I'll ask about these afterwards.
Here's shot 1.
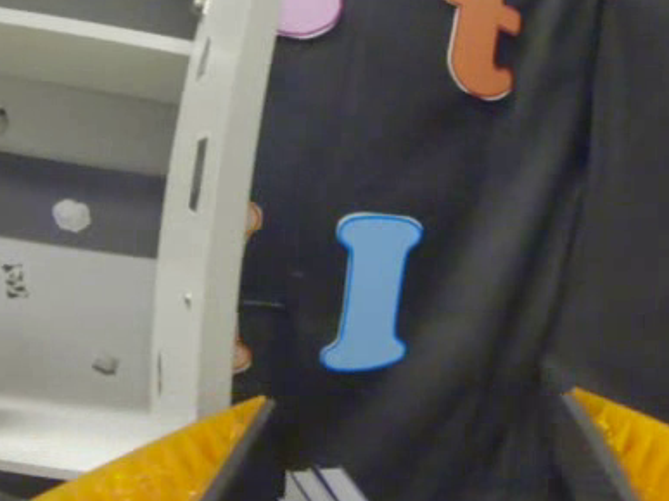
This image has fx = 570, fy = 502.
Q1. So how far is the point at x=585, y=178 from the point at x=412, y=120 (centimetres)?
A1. 38.0

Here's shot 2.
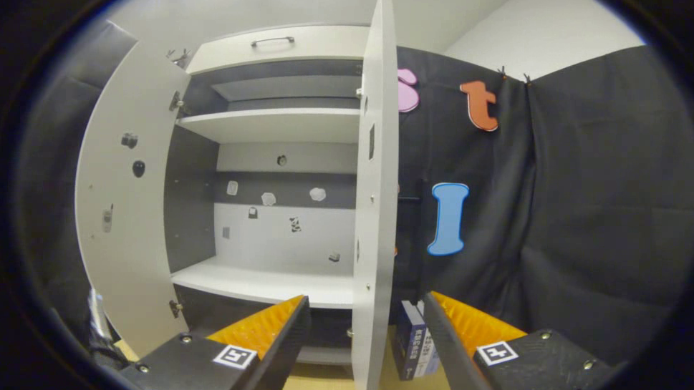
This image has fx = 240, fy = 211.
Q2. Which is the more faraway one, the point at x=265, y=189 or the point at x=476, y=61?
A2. point at x=476, y=61

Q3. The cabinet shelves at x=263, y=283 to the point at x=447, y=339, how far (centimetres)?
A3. 57.8

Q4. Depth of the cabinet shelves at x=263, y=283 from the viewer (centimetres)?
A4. 55.4

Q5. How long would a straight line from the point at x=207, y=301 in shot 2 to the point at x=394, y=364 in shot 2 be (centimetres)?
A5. 70.4

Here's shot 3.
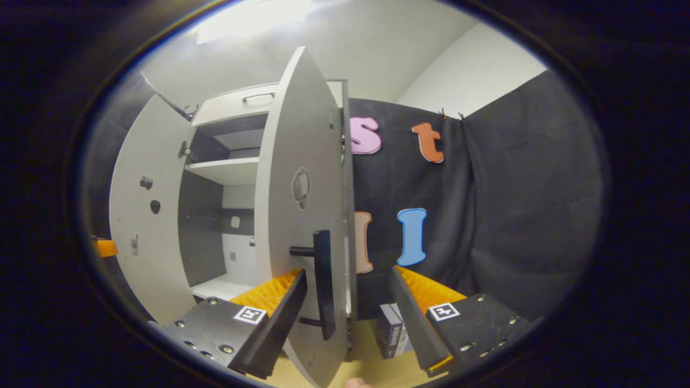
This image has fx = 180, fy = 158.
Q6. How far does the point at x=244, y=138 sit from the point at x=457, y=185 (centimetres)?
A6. 101.5

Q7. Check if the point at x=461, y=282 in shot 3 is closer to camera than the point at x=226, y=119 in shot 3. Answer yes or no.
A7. no

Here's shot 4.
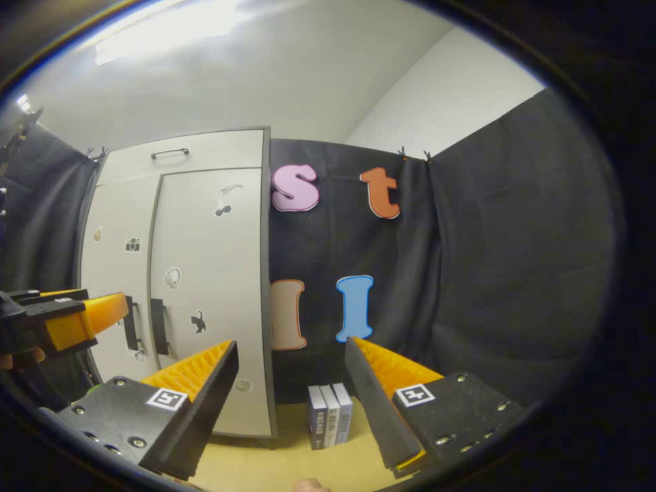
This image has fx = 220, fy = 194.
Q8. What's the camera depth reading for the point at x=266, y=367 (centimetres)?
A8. 39.2

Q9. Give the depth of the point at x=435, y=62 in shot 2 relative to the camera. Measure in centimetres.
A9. 80.2

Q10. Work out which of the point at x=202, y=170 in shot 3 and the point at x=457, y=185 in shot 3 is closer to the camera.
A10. point at x=202, y=170 in shot 3

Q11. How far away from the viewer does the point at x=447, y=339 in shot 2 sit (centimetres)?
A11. 8.6

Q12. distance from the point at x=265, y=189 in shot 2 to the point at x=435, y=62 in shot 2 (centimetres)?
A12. 92.4

